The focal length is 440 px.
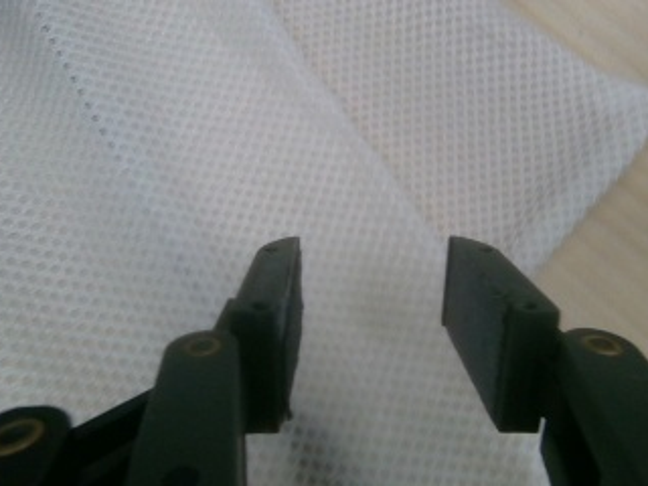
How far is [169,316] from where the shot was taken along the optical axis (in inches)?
5.84

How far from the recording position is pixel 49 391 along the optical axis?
0.422 feet

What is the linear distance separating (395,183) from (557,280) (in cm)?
6.4

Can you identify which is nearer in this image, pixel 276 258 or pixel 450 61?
pixel 276 258

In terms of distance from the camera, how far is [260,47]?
16.6cm

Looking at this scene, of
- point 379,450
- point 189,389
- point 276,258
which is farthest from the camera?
point 379,450

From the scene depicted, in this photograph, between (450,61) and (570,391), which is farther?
(450,61)

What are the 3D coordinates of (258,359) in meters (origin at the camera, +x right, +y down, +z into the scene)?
(-0.011, 0.020, 0.074)

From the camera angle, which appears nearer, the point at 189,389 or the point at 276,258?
the point at 189,389

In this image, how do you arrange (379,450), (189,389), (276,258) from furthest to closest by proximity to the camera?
(379,450), (276,258), (189,389)

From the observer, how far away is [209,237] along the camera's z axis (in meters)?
0.152

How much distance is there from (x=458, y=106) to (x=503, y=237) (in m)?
0.051

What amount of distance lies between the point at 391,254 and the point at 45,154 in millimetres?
128

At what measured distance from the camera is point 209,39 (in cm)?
16.7

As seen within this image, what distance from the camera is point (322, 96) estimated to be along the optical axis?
0.162 meters

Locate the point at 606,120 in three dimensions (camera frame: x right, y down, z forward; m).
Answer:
(0.102, -0.044, 0.156)

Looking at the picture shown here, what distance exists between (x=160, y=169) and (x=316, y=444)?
0.107 meters

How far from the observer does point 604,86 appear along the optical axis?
158mm

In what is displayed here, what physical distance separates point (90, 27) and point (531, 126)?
0.553 ft

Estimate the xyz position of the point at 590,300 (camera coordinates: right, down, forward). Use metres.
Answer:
(0.091, 0.020, 0.147)

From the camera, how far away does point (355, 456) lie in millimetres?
138

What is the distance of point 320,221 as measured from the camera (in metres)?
0.153

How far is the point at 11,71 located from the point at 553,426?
0.666 ft
